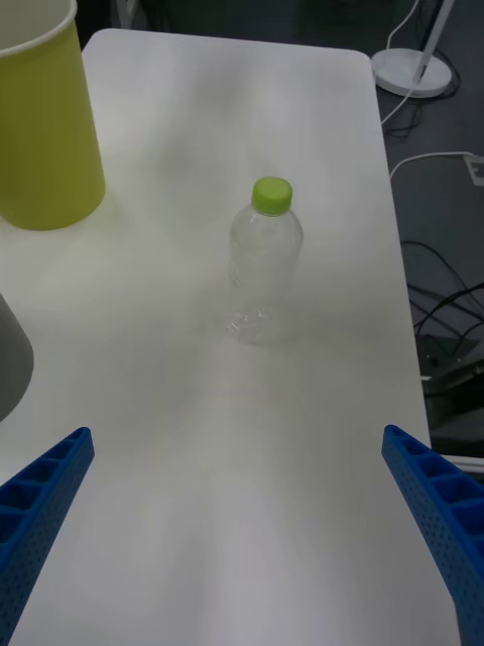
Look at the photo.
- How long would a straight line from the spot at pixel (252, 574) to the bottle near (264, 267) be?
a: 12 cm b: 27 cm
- b
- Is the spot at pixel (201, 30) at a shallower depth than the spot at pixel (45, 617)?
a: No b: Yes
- a
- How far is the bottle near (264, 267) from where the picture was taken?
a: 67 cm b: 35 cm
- b
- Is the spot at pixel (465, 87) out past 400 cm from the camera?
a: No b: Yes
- a
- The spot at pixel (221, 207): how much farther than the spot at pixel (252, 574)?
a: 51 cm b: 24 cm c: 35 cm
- b
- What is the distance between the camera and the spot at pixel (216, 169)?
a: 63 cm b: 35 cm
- a
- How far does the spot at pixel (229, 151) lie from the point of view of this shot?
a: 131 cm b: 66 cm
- b
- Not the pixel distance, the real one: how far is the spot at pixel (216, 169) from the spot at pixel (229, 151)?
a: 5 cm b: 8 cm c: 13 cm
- a
